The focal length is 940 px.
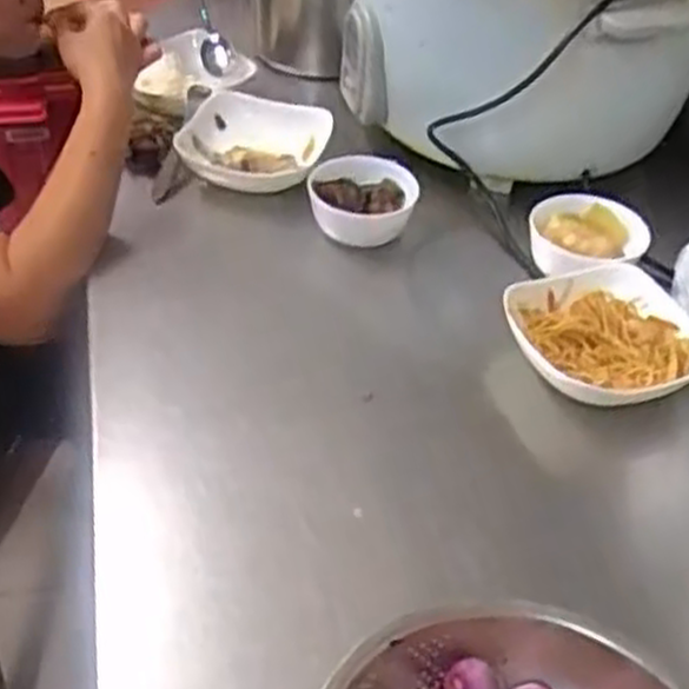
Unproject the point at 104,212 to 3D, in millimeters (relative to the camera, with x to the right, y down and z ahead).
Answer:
(-238, -129, 919)

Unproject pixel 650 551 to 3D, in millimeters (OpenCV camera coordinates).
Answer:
(263, 180, 814)

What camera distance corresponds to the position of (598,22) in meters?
0.86

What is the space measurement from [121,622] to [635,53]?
0.69m

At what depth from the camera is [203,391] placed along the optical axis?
77.7 cm

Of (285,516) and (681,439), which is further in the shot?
(681,439)

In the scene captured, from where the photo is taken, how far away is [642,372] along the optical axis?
0.79 metres

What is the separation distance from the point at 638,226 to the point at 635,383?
22.0 cm

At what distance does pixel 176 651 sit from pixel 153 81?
2.406ft

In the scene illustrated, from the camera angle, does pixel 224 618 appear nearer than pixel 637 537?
Yes

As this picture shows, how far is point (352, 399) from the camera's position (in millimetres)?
783

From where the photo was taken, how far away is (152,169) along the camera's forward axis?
1034 mm

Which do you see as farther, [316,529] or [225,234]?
[225,234]

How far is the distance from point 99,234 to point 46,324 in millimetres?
104

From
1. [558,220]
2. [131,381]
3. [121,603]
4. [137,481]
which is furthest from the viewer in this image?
[558,220]

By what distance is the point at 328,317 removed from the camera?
876 millimetres

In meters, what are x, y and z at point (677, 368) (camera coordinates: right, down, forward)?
(0.272, 0.021, 0.786)

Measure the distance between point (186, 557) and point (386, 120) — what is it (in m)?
0.60

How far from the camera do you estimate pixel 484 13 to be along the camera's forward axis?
0.93 meters

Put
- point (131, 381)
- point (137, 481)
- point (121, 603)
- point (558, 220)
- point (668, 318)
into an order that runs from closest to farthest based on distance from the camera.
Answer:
point (121, 603) < point (137, 481) < point (131, 381) < point (668, 318) < point (558, 220)

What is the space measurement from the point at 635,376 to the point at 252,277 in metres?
0.37

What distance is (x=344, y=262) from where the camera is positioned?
3.126 ft

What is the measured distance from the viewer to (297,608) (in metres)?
0.62
